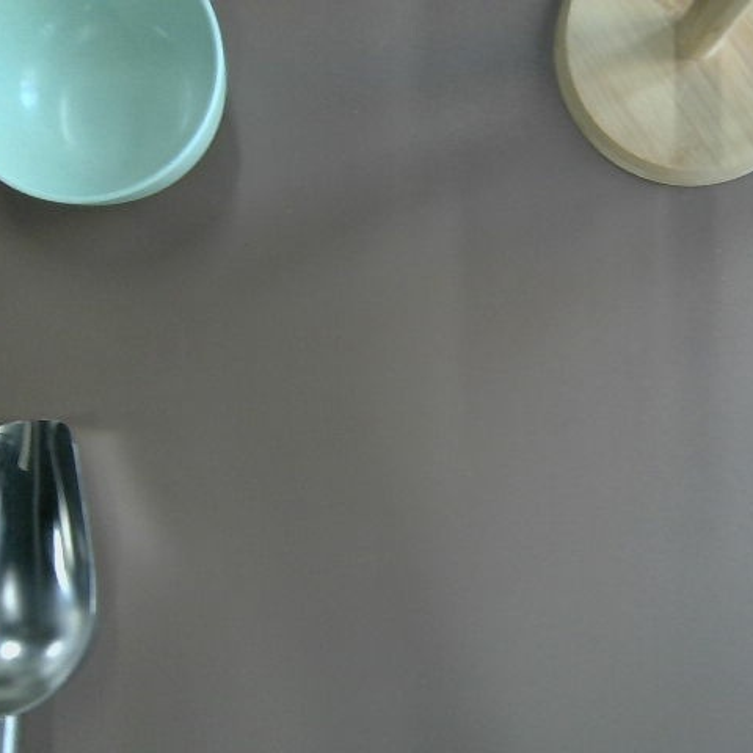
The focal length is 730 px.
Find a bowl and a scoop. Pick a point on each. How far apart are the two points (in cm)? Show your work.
Bowl: at (90, 101), depth ≈ 39.6 cm
Scoop: at (24, 545), depth ≈ 37.5 cm
Offset across the image ≈ 23.9 cm
Depth offset = 39.6 - 37.5 = 2.1 cm
Straight-line distance = √(offset across the image² + depth offset²) = √(23.9² + 2.1²) = 24.0 cm
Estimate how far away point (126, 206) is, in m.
0.400
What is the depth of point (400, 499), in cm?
39.9
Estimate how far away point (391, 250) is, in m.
0.401
